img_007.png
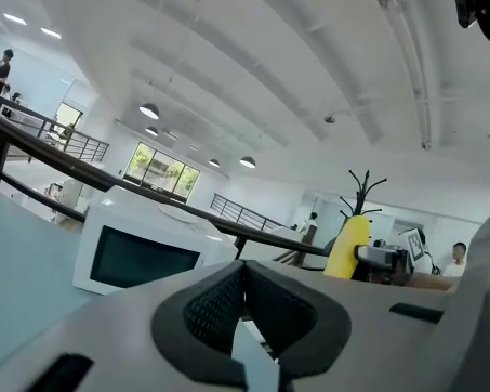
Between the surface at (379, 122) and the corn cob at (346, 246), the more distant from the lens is the surface at (379, 122).
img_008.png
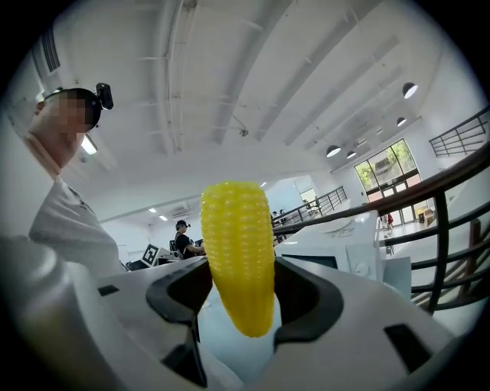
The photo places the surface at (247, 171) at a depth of 3.4 metres.
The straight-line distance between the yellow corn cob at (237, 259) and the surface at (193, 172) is 3.1 metres.
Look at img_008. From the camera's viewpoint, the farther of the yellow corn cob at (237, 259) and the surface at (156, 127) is the surface at (156, 127).
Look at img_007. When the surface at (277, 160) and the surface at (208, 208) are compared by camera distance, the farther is the surface at (208, 208).
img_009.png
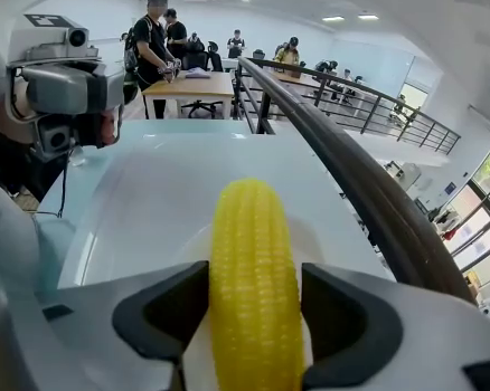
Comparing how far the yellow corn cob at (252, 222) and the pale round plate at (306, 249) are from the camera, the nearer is the yellow corn cob.
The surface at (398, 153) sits 2.9 metres from the camera.
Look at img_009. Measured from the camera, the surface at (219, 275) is 0.1 metres away.
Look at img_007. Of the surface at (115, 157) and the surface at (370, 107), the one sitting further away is the surface at (115, 157).
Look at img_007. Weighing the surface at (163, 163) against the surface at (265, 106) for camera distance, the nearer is the surface at (265, 106).
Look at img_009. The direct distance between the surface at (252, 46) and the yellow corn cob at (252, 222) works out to 6.5 metres.
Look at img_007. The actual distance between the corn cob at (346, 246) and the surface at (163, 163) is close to 7.3 metres.
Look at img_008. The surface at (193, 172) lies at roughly 2.8 metres from the camera.
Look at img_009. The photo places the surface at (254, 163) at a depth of 0.2 metres.
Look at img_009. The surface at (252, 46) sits 4.3 metres from the camera.
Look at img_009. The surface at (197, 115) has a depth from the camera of 2.4 metres.
